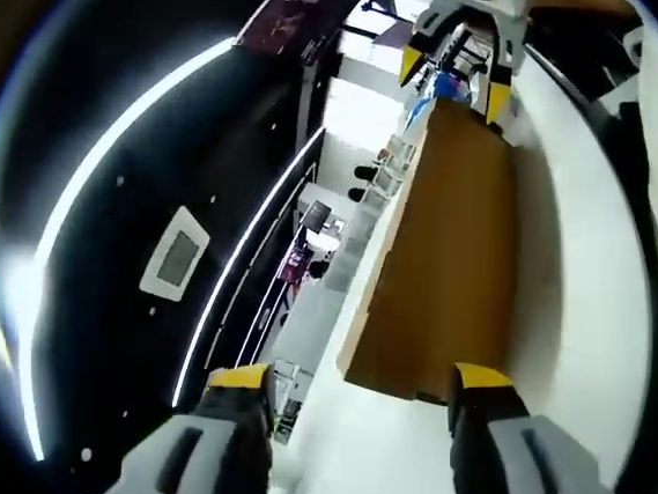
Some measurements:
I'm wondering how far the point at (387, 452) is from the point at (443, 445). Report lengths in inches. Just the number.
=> 4.0
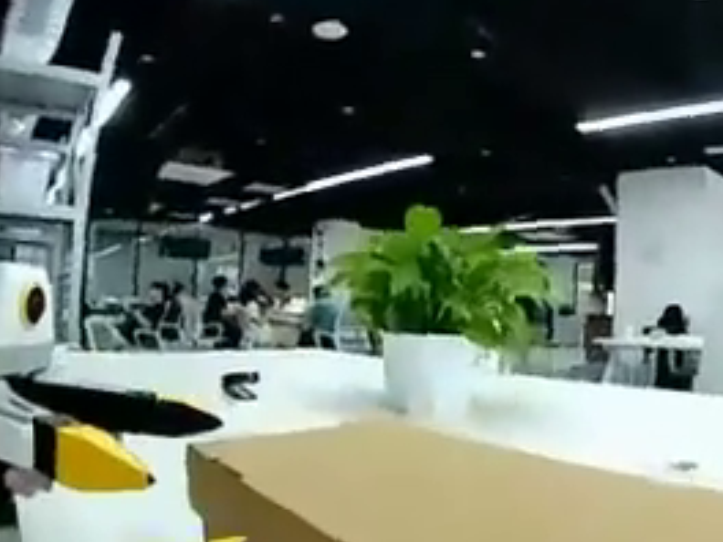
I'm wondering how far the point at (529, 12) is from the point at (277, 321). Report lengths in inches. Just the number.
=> 151.1
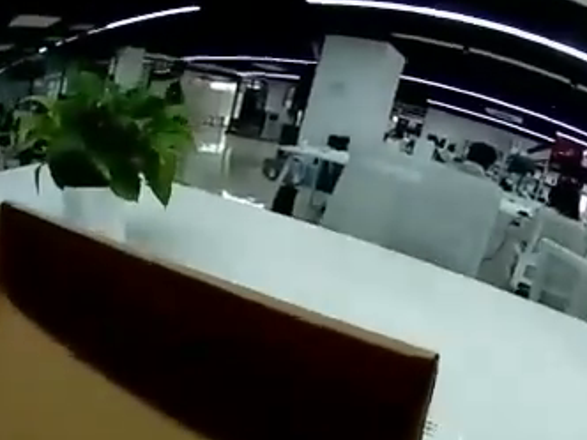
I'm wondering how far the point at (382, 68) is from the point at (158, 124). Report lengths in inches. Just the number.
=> 213.5
